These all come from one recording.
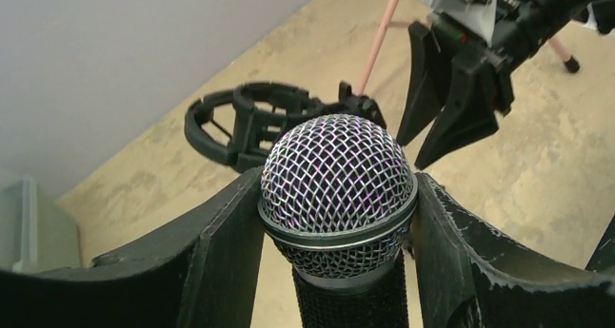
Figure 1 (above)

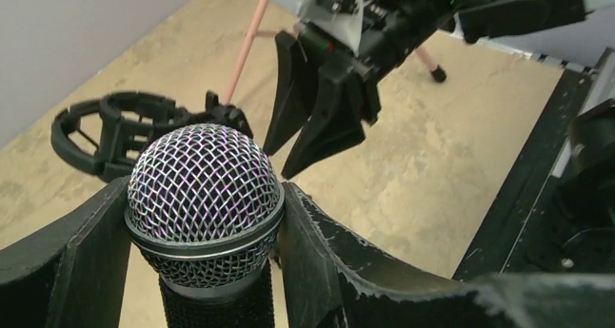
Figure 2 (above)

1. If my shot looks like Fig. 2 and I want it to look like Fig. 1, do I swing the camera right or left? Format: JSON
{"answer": "left"}
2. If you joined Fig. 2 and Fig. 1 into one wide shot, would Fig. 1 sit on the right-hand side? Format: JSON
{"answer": "no"}
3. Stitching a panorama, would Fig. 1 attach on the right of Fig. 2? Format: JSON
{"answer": "no"}
